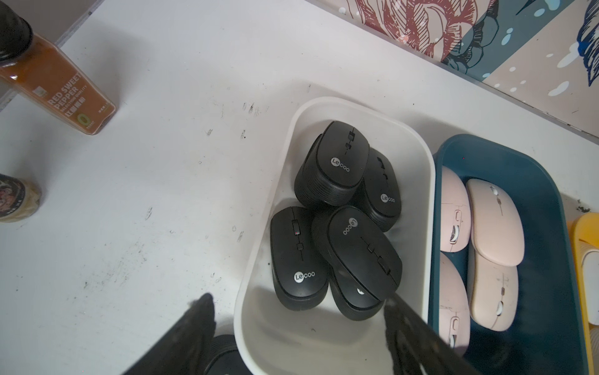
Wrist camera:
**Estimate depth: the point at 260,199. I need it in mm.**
251 millimeters.

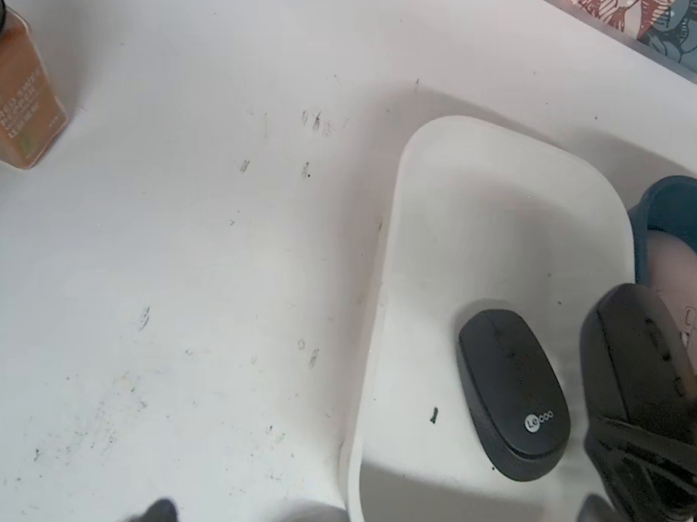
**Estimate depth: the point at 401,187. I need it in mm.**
286 millimeters.

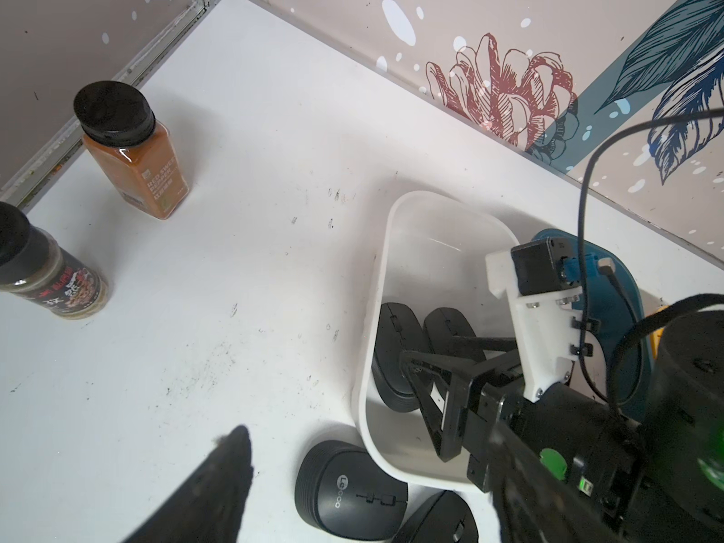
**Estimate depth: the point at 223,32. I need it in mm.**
388 millimeters.

